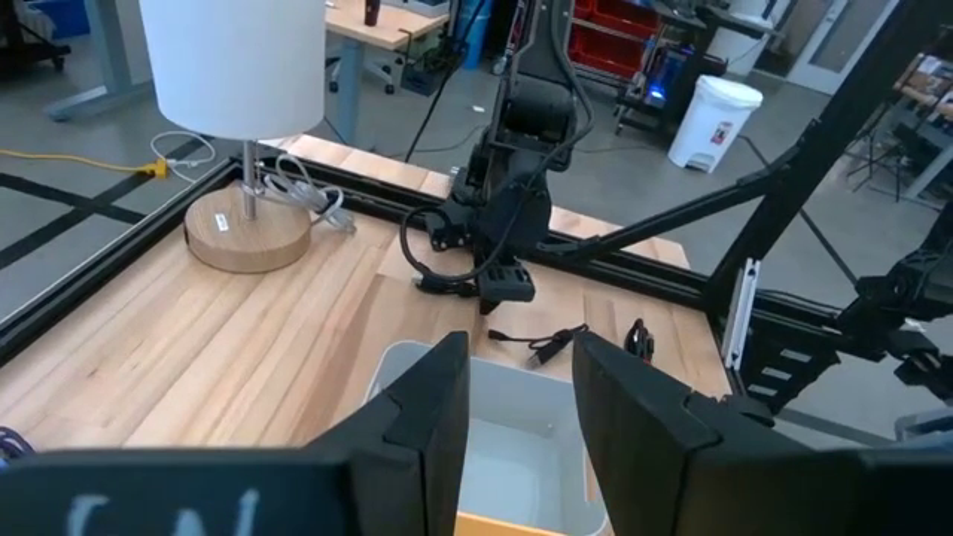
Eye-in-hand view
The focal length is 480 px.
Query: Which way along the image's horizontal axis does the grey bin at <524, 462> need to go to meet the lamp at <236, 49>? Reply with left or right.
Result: left
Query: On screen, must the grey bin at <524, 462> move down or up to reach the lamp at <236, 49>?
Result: up
